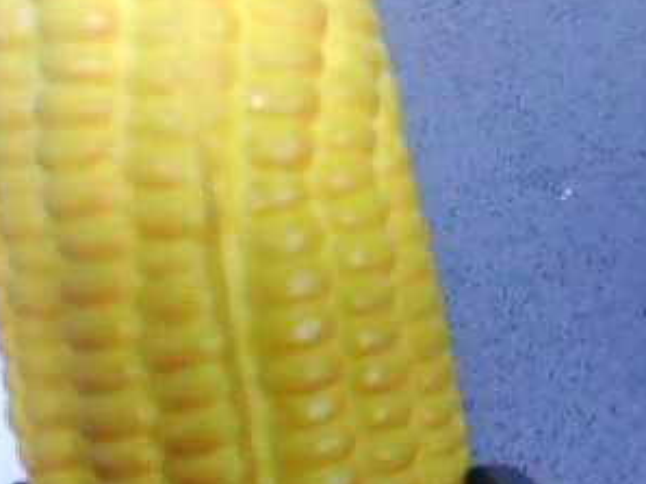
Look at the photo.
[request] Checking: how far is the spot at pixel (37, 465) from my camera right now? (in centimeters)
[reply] 9.7cm
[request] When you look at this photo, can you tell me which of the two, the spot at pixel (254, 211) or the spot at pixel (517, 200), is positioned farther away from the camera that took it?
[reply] the spot at pixel (517, 200)
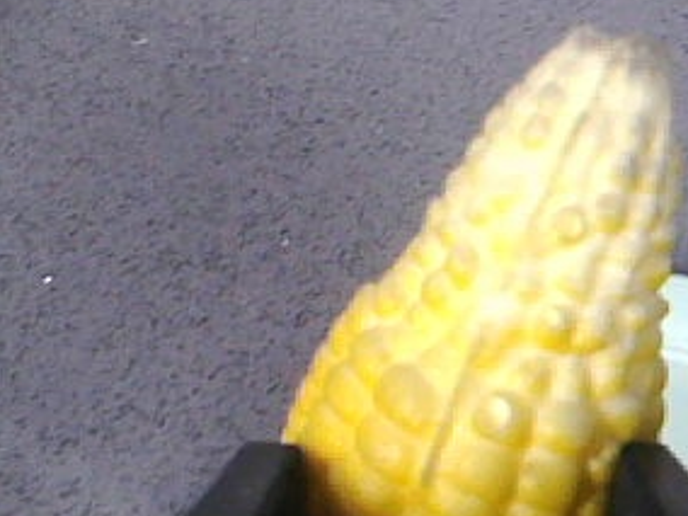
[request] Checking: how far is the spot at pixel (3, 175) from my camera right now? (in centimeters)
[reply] 54.6cm
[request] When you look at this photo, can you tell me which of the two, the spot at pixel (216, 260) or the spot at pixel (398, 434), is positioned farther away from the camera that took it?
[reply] the spot at pixel (216, 260)
